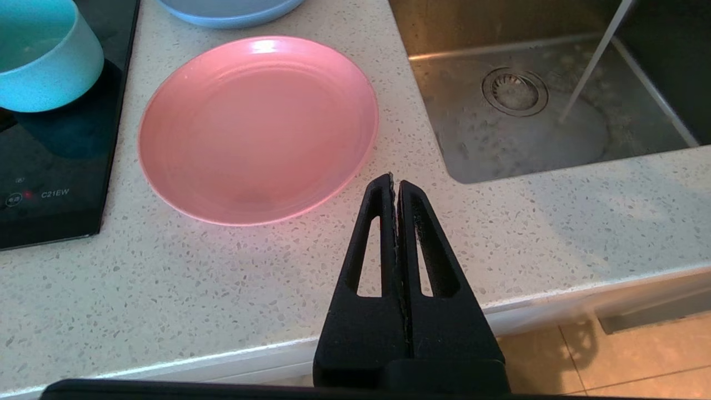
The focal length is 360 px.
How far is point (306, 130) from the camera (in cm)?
33.9
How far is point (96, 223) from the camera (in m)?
0.294
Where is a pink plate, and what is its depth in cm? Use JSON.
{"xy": [258, 127], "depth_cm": 34.6}
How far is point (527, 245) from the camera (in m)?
0.285
